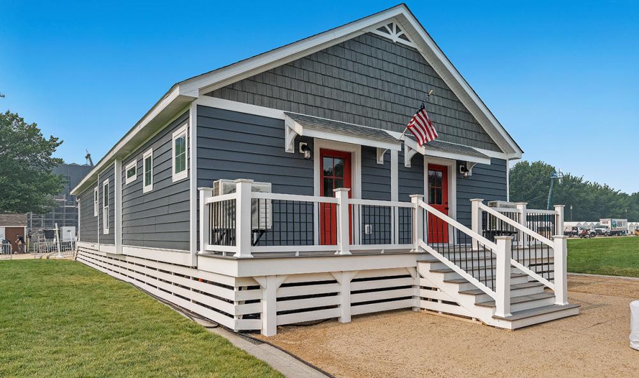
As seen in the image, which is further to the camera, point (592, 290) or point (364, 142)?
point (592, 290)

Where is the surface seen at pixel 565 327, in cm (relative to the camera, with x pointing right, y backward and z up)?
(312, -567, -176)

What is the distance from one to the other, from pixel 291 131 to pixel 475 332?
3946 mm

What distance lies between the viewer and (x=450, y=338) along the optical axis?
17.0 ft

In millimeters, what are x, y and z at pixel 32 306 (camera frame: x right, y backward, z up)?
(-4384, -6824, -1804)

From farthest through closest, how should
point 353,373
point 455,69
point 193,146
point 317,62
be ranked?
point 455,69
point 317,62
point 193,146
point 353,373

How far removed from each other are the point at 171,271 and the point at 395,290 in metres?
3.71

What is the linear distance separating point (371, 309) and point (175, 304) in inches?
126

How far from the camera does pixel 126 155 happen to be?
35.4 ft

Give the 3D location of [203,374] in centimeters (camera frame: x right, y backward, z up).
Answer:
(-99, -381, -159)

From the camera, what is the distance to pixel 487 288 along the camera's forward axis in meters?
5.84

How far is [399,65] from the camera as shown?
9195mm

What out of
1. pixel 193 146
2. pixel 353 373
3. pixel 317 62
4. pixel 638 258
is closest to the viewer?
pixel 353 373

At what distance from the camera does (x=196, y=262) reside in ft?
20.9

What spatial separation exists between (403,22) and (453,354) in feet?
22.8

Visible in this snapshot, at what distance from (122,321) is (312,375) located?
10.6ft

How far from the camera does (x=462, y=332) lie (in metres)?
5.42

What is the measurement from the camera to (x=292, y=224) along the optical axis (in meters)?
7.09

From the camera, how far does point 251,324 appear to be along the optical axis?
5.47 meters

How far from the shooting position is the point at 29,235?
36.2m

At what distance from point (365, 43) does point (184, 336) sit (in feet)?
20.5

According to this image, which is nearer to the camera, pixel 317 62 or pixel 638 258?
pixel 317 62

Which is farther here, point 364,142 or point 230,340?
point 364,142
